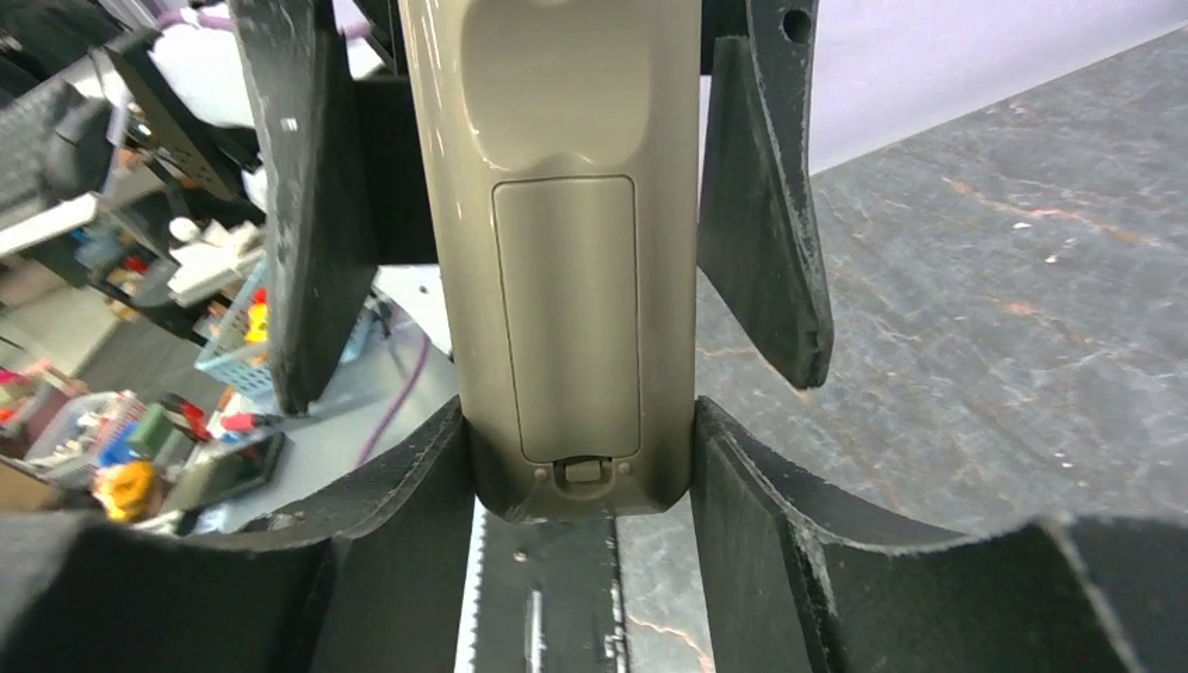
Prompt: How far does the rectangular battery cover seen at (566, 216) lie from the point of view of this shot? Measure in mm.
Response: approximately 101 mm

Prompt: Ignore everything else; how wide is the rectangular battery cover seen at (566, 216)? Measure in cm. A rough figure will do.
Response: approximately 2 cm

